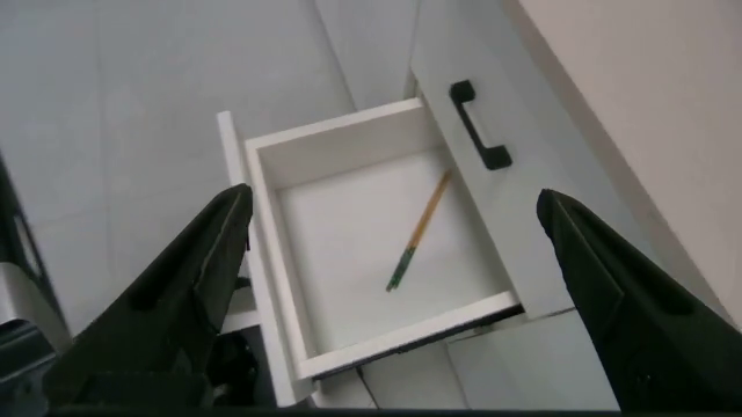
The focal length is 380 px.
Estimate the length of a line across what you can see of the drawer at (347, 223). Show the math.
Actual size ≈ 32.9 cm
Edge pixels: (308, 125), (398, 350)
Size in pixels = √((398 - 308)² + (350 - 125)²) = 242 px
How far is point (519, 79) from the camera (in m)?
0.292
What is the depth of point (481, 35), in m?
0.329
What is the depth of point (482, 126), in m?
0.375
